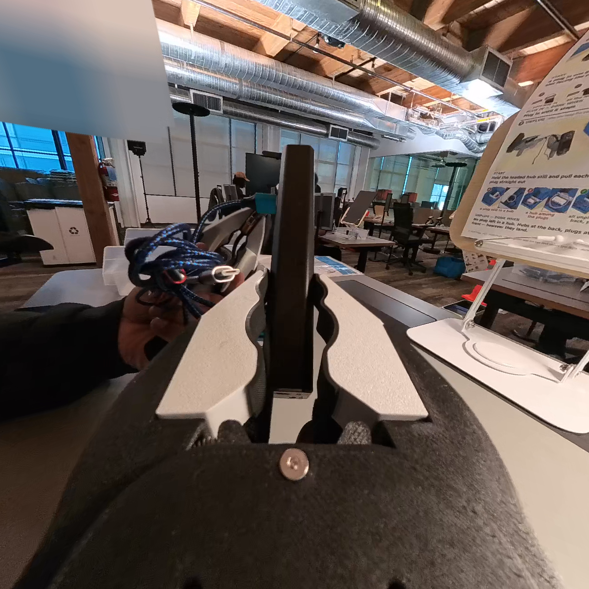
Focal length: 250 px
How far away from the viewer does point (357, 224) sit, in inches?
Approximately 114.3 inches.
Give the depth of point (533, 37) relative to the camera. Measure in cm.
That's 311.8 centimetres.
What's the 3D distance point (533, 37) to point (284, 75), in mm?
The distance is about 3402 millimetres.
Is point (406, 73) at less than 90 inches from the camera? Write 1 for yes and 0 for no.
0
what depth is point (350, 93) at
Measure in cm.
481.2 centimetres, roughly.
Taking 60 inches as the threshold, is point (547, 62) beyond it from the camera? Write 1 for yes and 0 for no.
1
